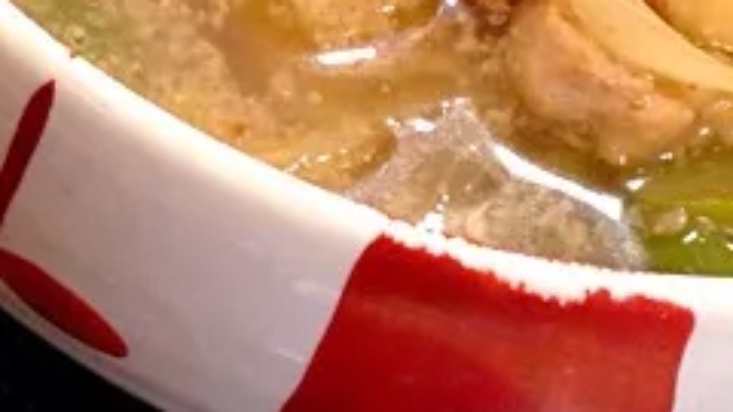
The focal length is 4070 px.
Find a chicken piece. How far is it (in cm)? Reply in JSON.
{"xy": [590, 90], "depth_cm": 36.7}
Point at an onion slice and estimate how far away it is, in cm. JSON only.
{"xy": [649, 25], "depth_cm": 37.0}
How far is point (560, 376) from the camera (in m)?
0.34
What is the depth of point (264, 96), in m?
0.37
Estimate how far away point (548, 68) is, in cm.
36.9
